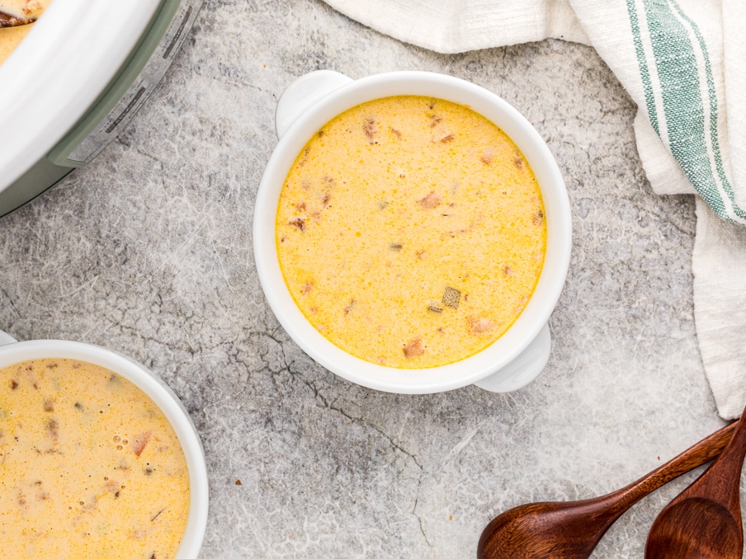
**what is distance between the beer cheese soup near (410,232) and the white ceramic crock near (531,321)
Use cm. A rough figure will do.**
My estimate is 6 cm.

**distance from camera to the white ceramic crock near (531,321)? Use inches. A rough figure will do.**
Depth: 17 in.

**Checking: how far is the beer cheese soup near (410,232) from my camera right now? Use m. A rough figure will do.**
Somewhere near 0.43 m.

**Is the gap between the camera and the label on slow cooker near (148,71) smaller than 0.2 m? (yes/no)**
no

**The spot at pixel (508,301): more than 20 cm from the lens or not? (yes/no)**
yes

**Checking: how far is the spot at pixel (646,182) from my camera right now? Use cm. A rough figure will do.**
It's roughly 47 cm from the lens.

